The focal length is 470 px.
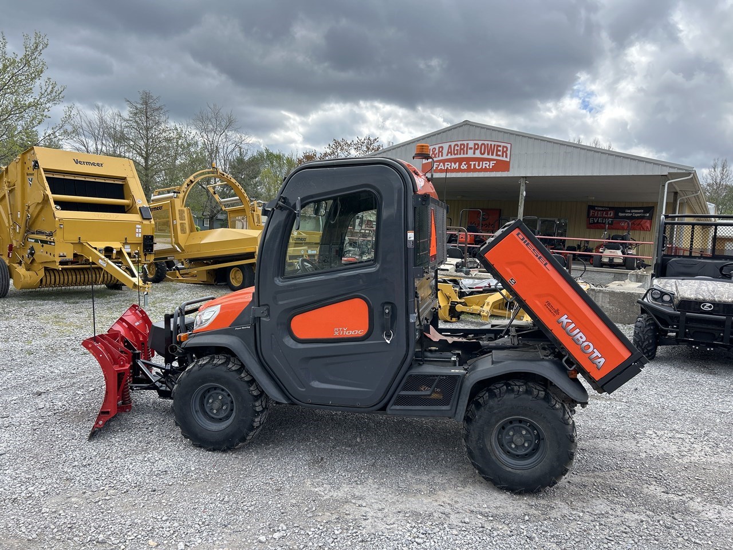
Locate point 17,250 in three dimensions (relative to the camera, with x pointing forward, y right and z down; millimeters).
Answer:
(9258, -6815, -486)

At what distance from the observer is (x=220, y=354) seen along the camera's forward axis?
12.0 ft

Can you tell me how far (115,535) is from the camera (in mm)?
2672

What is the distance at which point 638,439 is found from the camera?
13.2 feet

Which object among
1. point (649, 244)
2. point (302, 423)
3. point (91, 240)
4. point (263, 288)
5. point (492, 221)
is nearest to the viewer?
point (263, 288)

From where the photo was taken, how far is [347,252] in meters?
3.31

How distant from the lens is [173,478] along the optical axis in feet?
10.7

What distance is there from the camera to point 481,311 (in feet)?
26.6

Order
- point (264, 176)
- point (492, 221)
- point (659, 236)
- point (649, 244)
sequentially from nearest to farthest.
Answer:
point (659, 236) → point (649, 244) → point (492, 221) → point (264, 176)

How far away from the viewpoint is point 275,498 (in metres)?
3.06

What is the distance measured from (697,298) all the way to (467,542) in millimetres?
4728

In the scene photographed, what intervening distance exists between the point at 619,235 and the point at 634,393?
2140 cm

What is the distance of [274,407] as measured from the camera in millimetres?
4438

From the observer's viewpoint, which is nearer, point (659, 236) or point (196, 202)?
point (659, 236)

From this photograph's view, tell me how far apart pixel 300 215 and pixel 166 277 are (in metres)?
10.2

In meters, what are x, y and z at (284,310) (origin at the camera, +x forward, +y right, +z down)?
(3.37, -0.58, 0.25)

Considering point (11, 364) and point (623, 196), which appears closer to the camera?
point (11, 364)

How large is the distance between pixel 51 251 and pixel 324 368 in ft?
25.1

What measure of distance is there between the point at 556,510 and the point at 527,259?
1583 mm

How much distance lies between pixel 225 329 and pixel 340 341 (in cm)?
91

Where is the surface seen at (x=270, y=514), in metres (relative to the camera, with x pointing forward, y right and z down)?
(2.89, -0.58, 1.46)

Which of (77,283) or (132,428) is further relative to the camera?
(77,283)

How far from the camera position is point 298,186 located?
10.9 feet
